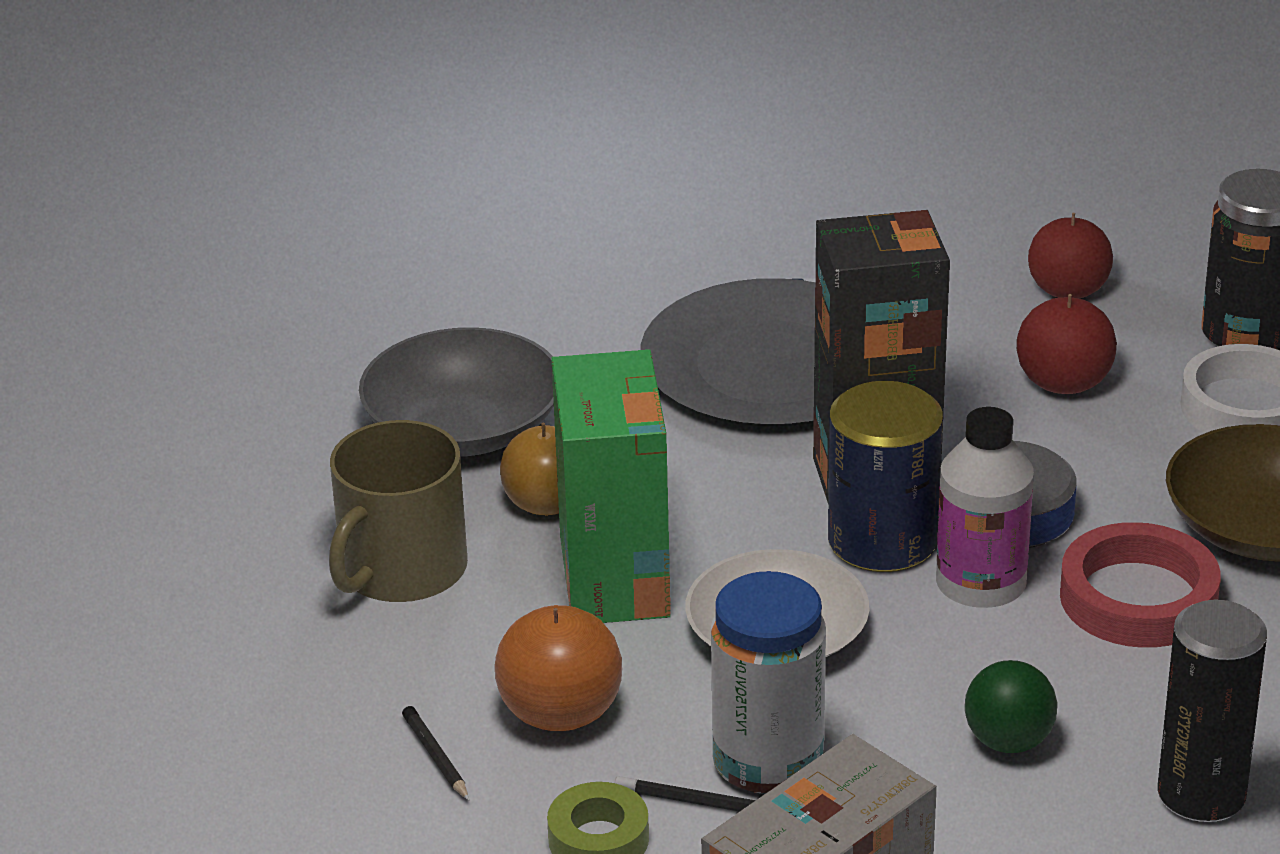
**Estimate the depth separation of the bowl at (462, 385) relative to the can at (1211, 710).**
The bowl at (462, 385) is 0.44 meters farther back.

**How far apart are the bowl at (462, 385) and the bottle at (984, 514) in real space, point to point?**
Roughly 0.45 meters.

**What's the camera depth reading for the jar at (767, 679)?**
1.72 meters.

